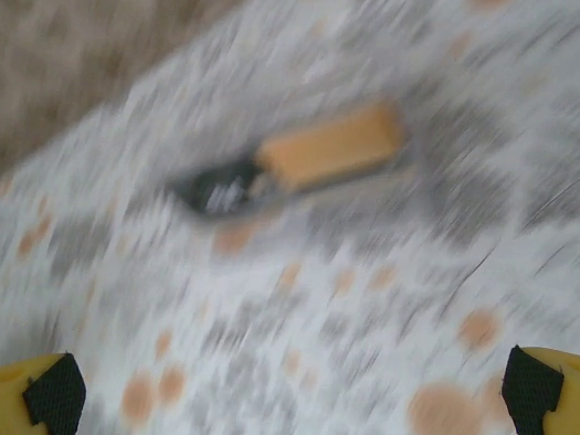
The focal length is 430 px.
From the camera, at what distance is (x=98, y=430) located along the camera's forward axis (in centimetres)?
39.4

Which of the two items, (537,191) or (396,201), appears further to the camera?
(396,201)

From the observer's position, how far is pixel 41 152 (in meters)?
0.650

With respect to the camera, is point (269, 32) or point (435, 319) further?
point (269, 32)

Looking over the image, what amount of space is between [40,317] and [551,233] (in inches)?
20.66

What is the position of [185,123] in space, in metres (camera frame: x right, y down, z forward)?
(-0.116, -0.104, 0.473)

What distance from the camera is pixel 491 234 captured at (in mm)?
264

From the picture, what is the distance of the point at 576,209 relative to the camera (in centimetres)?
24.4

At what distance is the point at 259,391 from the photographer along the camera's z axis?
317mm

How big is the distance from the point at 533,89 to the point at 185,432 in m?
0.355

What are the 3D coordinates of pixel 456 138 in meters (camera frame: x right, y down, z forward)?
(0.115, -0.055, 0.296)

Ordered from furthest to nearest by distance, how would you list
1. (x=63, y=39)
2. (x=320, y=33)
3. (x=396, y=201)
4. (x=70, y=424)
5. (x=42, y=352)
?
(x=63, y=39) > (x=42, y=352) > (x=320, y=33) > (x=396, y=201) > (x=70, y=424)

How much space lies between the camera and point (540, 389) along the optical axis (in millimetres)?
83

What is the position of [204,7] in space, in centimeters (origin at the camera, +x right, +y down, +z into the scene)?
(-10.6, -26.1, 52.6)

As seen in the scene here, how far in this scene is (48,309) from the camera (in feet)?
1.645

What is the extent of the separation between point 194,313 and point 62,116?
1.473 feet

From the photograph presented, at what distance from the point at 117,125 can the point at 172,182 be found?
274 millimetres

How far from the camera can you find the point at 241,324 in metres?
0.345

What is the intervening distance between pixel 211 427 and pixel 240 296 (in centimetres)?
10.0

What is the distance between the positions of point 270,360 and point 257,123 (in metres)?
0.215

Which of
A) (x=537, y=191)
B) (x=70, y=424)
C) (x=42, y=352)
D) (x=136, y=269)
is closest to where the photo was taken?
(x=70, y=424)

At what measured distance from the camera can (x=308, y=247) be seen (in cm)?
33.4
